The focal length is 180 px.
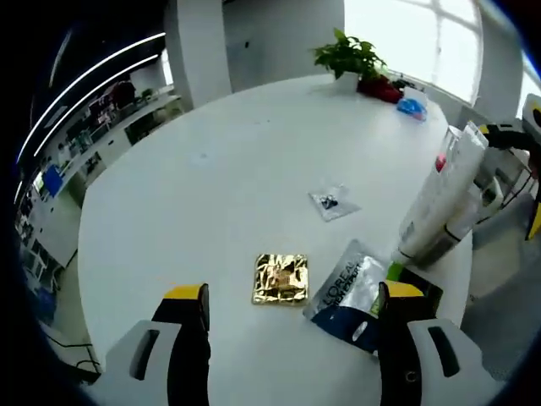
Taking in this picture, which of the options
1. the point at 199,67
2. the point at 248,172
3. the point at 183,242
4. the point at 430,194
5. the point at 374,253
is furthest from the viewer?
the point at 199,67

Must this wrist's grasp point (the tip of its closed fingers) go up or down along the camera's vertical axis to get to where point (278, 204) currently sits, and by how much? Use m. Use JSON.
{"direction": "up", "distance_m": 0.057}

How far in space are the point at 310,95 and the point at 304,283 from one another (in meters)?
0.815

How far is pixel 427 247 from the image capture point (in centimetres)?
15.0

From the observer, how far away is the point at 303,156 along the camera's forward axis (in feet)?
1.163

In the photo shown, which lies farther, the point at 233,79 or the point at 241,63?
the point at 233,79

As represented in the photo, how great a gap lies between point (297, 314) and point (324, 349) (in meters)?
0.051

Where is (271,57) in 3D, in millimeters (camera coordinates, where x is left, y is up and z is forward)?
(235, 2253, 1955)

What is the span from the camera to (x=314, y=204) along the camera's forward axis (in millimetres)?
269

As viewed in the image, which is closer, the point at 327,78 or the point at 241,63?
the point at 327,78

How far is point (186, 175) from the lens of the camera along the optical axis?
0.345 meters

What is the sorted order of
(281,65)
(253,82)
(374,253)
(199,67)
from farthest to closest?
(253,82)
(281,65)
(199,67)
(374,253)

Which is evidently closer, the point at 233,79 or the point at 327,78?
the point at 327,78

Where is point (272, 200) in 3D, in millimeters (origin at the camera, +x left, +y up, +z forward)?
(23, 12, 279)

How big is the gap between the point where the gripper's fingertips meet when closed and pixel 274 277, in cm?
8.2

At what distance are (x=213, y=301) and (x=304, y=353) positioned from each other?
12.0 cm

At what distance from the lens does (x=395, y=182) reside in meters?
0.295

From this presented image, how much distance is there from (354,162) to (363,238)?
0.176 m

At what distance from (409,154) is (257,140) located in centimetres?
38.7

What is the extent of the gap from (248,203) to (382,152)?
0.320m

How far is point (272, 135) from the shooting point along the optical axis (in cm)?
42.8

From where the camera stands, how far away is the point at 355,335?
0.144 m

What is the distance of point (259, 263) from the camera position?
0.695 ft

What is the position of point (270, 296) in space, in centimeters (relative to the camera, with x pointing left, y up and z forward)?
(1.9, -9.8, 18.4)

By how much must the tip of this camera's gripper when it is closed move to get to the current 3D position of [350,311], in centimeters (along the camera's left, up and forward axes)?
(-7.0, -6.1, 3.8)

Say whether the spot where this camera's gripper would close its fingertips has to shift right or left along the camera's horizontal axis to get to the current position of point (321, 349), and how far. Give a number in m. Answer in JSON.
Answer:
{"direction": "right", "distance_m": 0.038}

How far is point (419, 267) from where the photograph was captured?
0.604 ft
